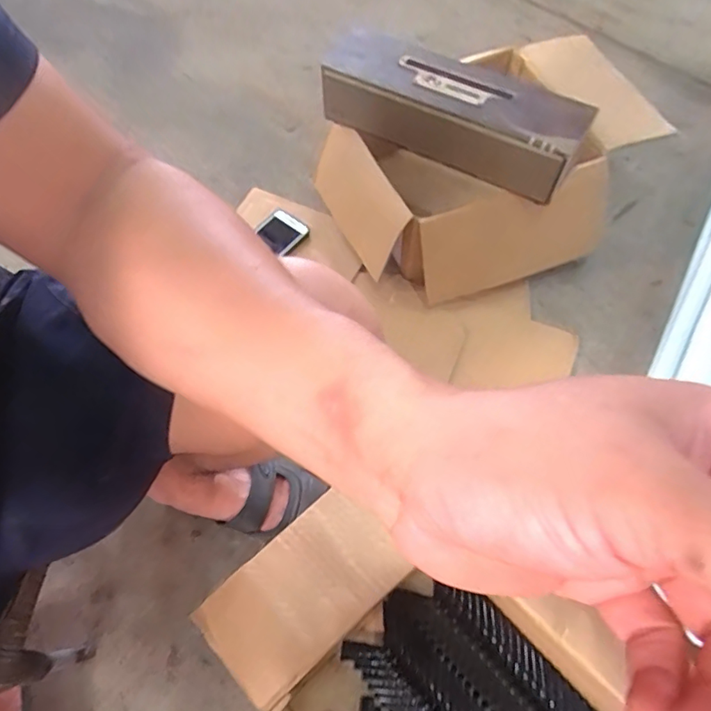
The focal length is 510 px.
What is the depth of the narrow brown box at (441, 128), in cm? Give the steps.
Endpoints: (323, 59), (574, 159)
Physical size ≈ 38.9 cm
Apparent size = sqrt((574 - 323)^2 + (159 - 59)^2) = 270 px
Distance from the camera = focal length * physical size / apparent size = 510 * 38.9 / 270 = 73.5 cm
